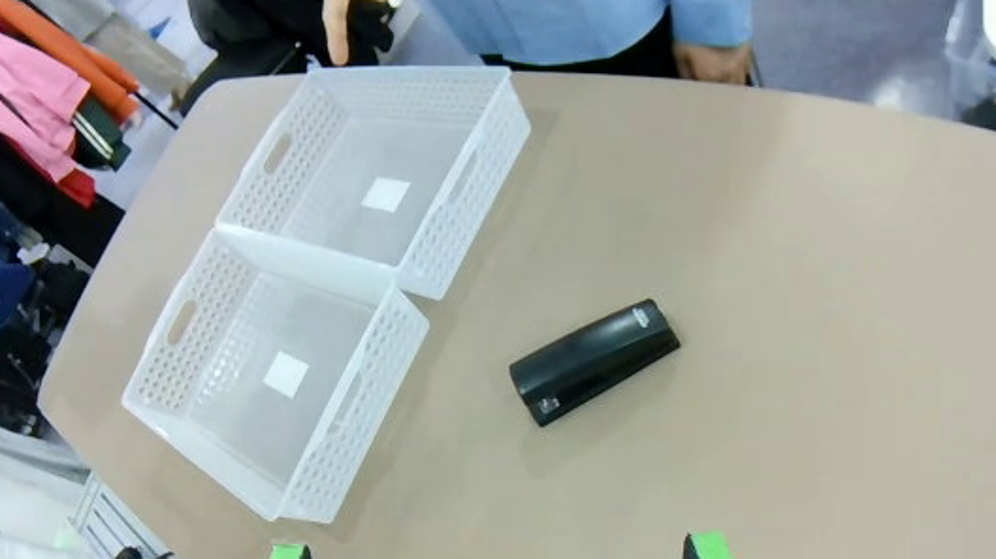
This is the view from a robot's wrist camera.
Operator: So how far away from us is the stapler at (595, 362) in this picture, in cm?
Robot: About 46 cm
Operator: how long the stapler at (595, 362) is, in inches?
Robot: About 4 in
